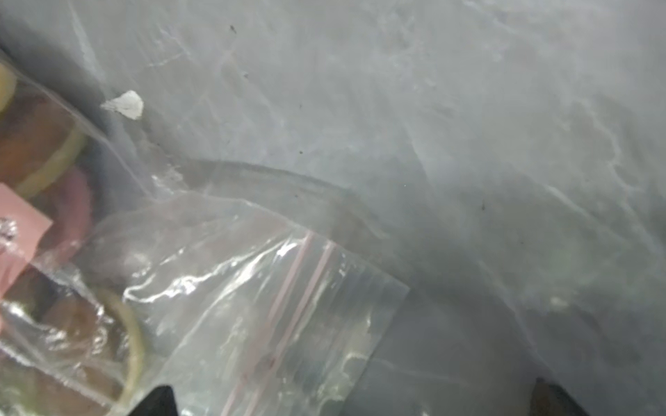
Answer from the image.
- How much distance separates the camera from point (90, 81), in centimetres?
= 13.1
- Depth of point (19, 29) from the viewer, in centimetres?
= 13.7
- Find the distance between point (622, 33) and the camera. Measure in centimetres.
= 8.8
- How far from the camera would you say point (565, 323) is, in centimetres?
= 9.9
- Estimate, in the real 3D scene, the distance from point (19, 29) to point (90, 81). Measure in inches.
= 1.2
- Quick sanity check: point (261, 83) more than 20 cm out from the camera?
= no
